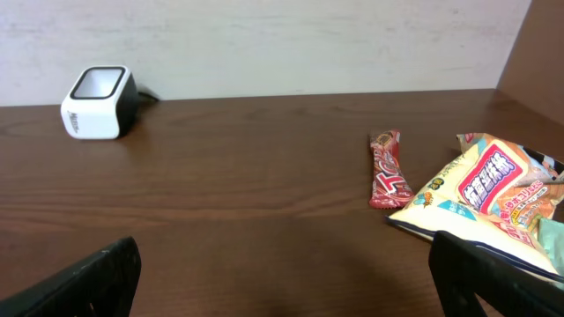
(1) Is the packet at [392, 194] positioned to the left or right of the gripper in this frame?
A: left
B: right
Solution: B
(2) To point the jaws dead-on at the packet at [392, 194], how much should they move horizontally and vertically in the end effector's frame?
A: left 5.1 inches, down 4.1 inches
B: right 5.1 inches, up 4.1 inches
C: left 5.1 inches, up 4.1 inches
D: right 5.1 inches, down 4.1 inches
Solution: D
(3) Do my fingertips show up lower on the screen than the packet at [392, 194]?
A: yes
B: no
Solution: A
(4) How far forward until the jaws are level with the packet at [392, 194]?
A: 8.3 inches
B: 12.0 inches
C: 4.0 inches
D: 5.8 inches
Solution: A
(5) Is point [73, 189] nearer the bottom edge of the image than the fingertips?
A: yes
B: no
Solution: B
